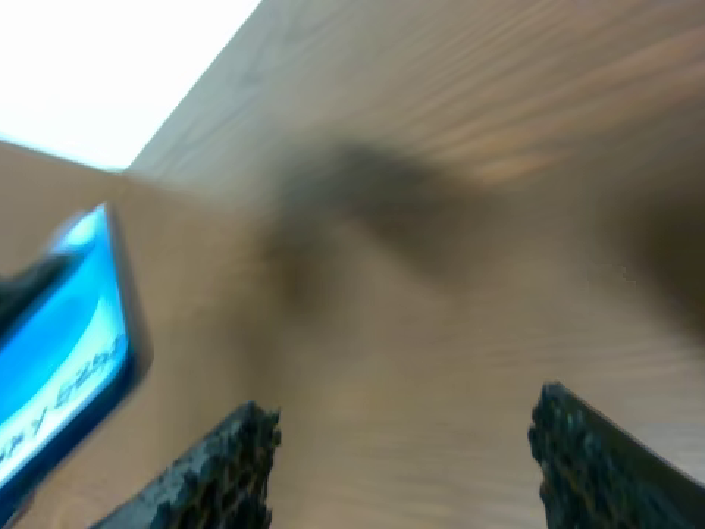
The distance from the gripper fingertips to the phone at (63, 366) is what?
About 3.8 in straight-line.

